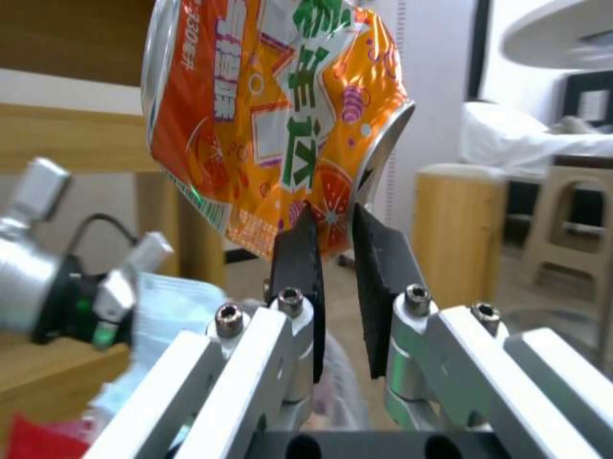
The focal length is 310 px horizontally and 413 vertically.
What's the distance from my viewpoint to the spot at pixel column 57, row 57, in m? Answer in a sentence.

The camera is separated from the spot at pixel column 57, row 57 by 0.811 m.

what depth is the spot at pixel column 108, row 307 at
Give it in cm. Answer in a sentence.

The distance from the camera to the spot at pixel column 108, row 307 is 30.6 cm.

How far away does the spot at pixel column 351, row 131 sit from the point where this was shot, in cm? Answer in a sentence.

The range from the camera to the spot at pixel column 351, row 131 is 11.9 cm.

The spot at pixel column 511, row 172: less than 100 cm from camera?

no

